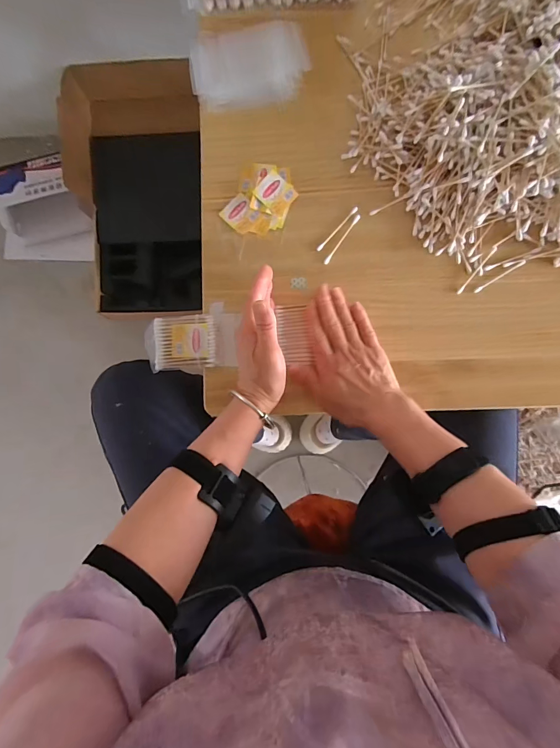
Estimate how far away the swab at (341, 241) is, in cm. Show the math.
Endpoints: (359, 214), (324, 264)
Actual size ≈ 7.7 cm
Apparent size = √((359 − 324)² + (264 − 214)²) = 61 px
Focal length ≈ 360 px
Depth = focal length × actual size ÷ apparent size = 360 × 7.7 ÷ 61 = 45.4 cm
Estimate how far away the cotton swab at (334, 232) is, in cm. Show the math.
Endpoints: (358, 207), (316, 251)
Actual size ≈ 7.6 cm
Apparent size = √((358 − 316)² + (251 − 207)²) = 61 px
Depth = focal length × actual size ÷ apparent size = 360 × 7.6 ÷ 61 = 44.9 cm
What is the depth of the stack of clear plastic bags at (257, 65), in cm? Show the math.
Endpoints: (190, 65), (310, 65)
Actual size ≈ 15.3 cm
Apparent size = 310 − 190 = 120 px
Depth = focal length × actual size ÷ apparent size = 360 × 15.3 ÷ 120 = 45.9 cm
